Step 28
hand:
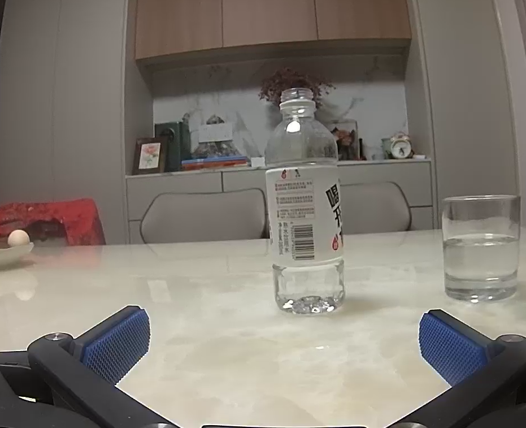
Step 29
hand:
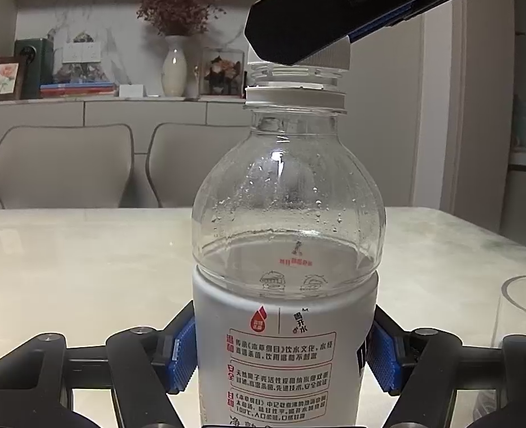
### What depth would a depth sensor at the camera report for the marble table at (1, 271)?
0.39 meters.

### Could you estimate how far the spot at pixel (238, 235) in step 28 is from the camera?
1.44 meters.

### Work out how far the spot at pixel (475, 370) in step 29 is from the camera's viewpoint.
0.09 meters.

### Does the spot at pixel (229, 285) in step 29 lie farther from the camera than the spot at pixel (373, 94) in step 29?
No.

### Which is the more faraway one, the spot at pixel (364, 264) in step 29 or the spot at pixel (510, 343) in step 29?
The spot at pixel (364, 264) in step 29.

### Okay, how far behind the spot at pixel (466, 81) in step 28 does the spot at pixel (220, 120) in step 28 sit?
0.46 meters.

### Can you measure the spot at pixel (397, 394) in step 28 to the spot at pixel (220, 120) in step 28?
1.92 meters.

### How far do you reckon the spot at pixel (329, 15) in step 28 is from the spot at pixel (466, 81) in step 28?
0.65 meters.

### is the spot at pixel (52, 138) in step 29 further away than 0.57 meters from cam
Yes.

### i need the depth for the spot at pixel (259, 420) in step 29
0.11 meters.

